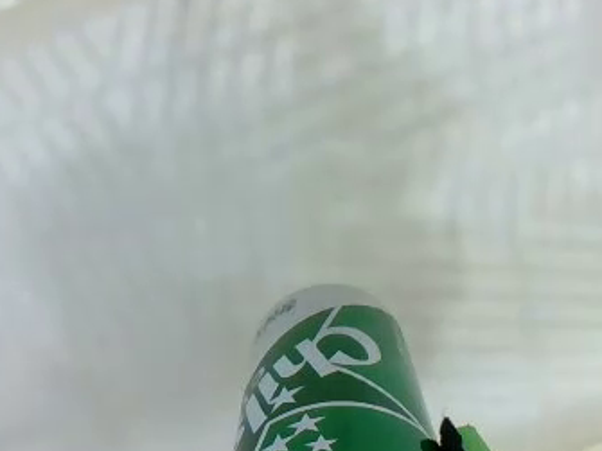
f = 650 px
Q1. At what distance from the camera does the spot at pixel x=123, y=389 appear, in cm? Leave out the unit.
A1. 23.9

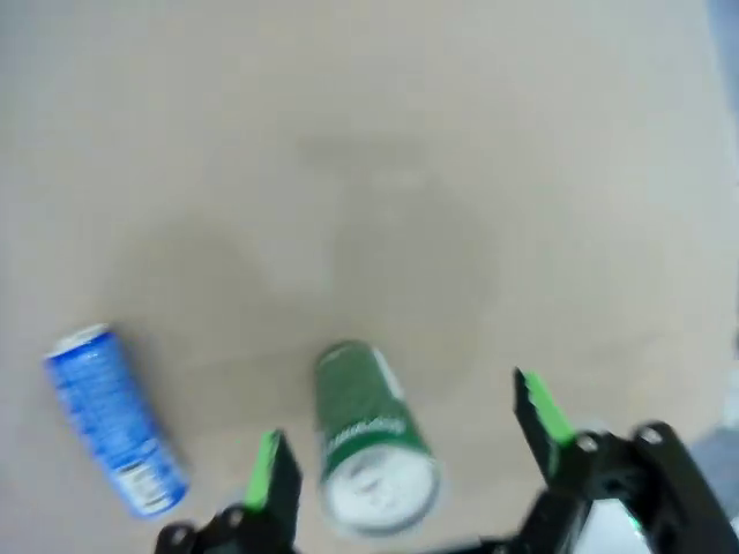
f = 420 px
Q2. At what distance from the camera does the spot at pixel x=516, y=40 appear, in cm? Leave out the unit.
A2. 26.0

